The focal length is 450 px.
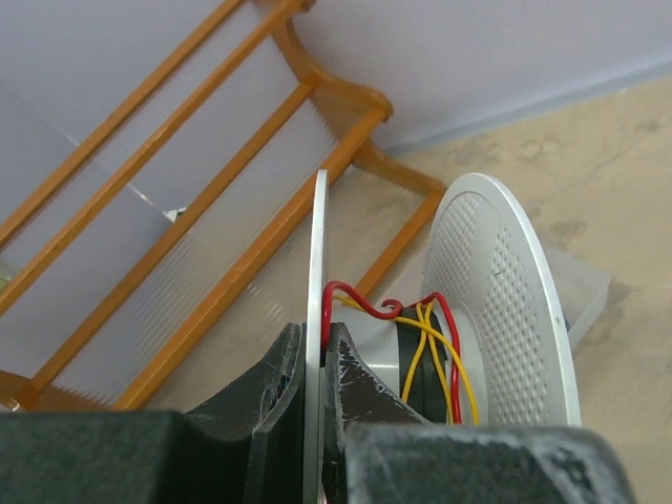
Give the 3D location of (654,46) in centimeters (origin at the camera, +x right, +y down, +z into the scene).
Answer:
(39.2, -25.2, 54.4)

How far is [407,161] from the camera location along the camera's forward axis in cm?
65.2

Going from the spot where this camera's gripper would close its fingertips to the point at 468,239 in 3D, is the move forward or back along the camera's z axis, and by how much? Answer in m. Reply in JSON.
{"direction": "forward", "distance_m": 0.040}

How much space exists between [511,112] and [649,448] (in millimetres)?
434

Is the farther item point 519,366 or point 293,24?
point 293,24

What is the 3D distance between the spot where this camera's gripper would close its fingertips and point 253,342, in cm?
46.8

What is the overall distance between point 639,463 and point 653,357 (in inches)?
3.73

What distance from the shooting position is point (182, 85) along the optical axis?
17.59 inches

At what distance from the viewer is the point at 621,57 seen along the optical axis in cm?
55.7

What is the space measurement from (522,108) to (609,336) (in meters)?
0.33

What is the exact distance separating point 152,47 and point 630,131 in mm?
583

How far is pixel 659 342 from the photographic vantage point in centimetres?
40.6

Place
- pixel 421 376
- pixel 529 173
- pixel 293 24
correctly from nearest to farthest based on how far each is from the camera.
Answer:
1. pixel 421 376
2. pixel 293 24
3. pixel 529 173

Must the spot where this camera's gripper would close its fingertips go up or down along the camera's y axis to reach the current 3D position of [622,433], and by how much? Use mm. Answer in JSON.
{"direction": "down", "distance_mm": 132}

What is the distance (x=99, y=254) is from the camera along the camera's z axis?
0.69 meters

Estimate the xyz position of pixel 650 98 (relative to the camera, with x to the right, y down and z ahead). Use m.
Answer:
(0.382, -0.187, 0.537)

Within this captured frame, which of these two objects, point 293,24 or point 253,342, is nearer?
point 293,24

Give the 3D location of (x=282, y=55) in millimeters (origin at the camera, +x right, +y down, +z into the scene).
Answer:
(-63, -236, 543)

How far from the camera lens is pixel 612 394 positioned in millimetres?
402

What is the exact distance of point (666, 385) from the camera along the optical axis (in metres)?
0.39

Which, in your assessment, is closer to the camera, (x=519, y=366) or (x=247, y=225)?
(x=519, y=366)

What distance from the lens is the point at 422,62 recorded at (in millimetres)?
567

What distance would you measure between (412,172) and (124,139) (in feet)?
1.10

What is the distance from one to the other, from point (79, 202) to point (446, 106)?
0.47 metres

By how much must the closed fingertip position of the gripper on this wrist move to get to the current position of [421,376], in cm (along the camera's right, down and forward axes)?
(3.7, 2.0, 2.0)

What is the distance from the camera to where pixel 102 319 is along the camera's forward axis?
1.655 ft

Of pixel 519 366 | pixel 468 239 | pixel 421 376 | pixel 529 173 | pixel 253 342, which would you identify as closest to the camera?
pixel 519 366
